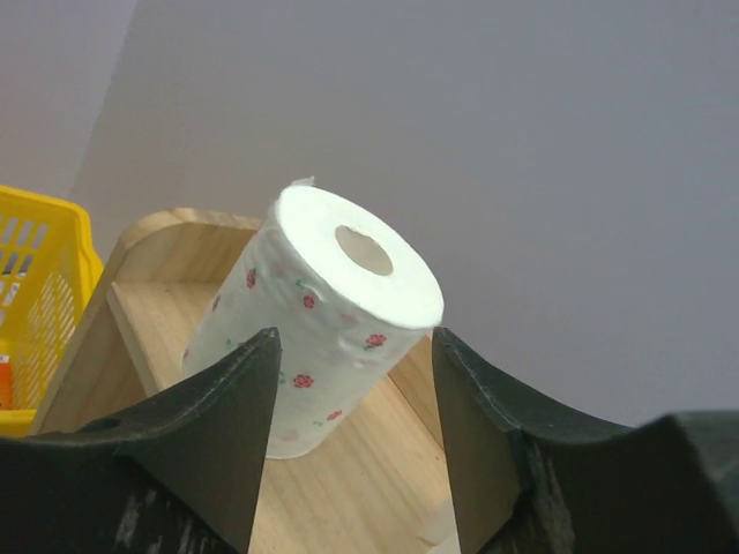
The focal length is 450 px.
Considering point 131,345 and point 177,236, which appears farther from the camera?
point 177,236

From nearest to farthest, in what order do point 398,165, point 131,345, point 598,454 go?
1. point 598,454
2. point 131,345
3. point 398,165

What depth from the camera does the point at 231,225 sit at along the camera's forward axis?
11.96 inches

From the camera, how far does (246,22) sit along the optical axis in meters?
0.543

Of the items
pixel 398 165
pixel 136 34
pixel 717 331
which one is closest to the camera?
pixel 717 331

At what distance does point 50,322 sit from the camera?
0.549 meters

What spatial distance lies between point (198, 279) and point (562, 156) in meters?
0.326

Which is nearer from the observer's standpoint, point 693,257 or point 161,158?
point 693,257

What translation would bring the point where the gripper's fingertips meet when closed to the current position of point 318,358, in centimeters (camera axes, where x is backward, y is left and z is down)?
(-5.9, 1.9, 1.6)

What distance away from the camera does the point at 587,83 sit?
1.278 feet

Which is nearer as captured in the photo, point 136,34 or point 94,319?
point 94,319

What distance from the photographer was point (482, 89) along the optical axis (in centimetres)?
43.0

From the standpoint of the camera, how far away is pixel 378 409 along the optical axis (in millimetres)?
340

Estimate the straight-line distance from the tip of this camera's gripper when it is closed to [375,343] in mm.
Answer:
60

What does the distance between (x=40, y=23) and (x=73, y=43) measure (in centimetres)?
4.2

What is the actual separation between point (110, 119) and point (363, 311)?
677 mm

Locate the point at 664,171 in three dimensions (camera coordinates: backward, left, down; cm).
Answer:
(-37.1, -24.2, -9.0)

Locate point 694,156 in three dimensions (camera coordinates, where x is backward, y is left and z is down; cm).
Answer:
(-36.1, -25.9, -9.9)

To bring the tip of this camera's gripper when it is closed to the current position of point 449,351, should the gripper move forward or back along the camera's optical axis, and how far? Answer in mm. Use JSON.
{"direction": "back", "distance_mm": 30}

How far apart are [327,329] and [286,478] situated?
0.102 meters

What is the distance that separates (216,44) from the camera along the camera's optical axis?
0.566 m

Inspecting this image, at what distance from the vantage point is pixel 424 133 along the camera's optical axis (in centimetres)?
46.2

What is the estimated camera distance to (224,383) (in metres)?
0.098

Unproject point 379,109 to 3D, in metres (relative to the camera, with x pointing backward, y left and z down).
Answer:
(-0.481, -0.007, -0.181)

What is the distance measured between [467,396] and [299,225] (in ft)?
0.462

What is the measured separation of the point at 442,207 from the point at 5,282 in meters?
0.576

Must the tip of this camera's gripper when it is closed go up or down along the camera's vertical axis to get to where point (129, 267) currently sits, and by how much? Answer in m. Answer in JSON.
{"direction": "up", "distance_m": 0.027}
